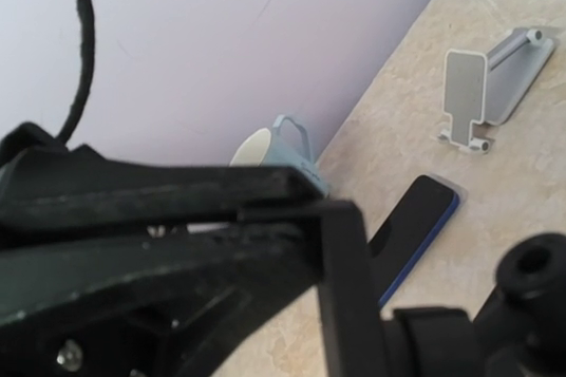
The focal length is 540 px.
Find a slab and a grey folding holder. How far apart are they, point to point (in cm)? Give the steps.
Slab: pixel (415, 225), depth ≈ 51.9 cm
Grey folding holder: pixel (486, 93), depth ≈ 53.5 cm
Offset in the image plane ≈ 15.7 cm
Depth offset = 53.5 - 51.9 = 1.6 cm
Distance = √(offset in the image plane² + depth offset²) = √(15.7² + 1.6²) = 15.8 cm
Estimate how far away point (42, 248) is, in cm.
11.2
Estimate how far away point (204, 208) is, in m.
0.115
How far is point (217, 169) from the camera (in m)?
0.115
